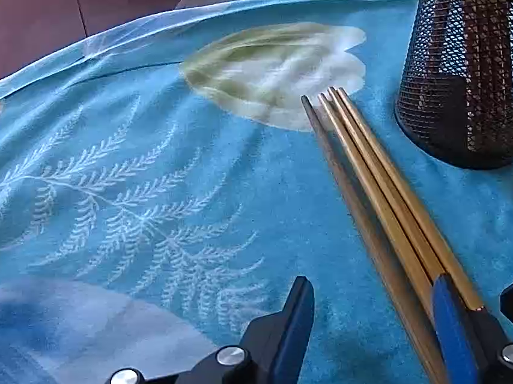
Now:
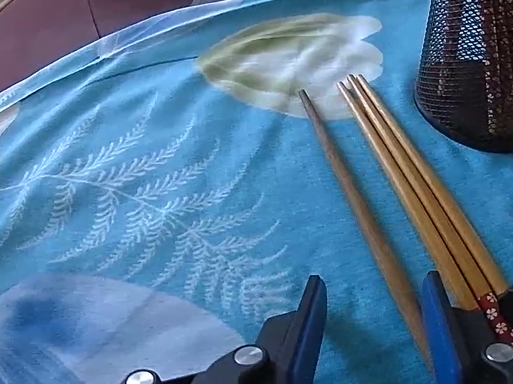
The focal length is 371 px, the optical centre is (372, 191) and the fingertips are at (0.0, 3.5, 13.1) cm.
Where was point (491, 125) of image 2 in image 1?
[470, 142]
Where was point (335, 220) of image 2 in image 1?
[312, 233]
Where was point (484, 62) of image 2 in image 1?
[465, 80]
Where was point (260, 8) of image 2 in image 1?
[245, 15]
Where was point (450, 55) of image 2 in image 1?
[432, 72]
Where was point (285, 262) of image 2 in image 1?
[262, 274]
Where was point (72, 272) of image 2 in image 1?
[52, 276]
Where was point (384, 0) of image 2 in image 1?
[372, 11]
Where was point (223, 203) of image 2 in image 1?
[201, 212]
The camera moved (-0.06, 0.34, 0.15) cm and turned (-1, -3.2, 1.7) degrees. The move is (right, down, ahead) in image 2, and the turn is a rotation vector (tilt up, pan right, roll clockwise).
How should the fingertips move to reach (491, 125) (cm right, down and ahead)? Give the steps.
In image 1: (470, 142)
Lens distortion: small
Corrected for the turn = (470, 142) rotated by (1, 3.2, -1.7) degrees = (491, 131)
Disparity in y = 131 - 125 = 6 px, too small to triangulate
Depth by eye ~ 17.8 cm
Right of the camera ~ 6.0 cm
Down from the camera ~ -3.3 cm
From the fingertips = (right, down, depth) - fingertips = (6.0, -3.3, 17.8) - (0.0, 3.5, 13.1) = (6.0, -6.8, 4.7) cm
Between the fingers? no
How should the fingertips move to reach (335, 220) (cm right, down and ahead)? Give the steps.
In image 1: (312, 233)
Lens distortion: small
Corrected for the turn = (312, 233) rotated by (1, 3.2, -1.7) degrees = (334, 228)
Disparity in y = 228 - 220 = 8 px, too small to triangulate
Depth by eye ~ 15.4 cm
Right of the camera = (x - centre x) * depth / focal length = (335 - 372) * 15.4 / 371 = -1.5 cm
Down from the camera = (y - centre y) * depth / focal length = (220 - 191) * 15.4 / 371 = 1.2 cm
From the fingertips = (right, down, depth) - fingertips = (-1.5, 1.2, 15.4) - (0.0, 3.5, 13.1) = (-1.5, -2.3, 2.3) cm
Between the fingers? no
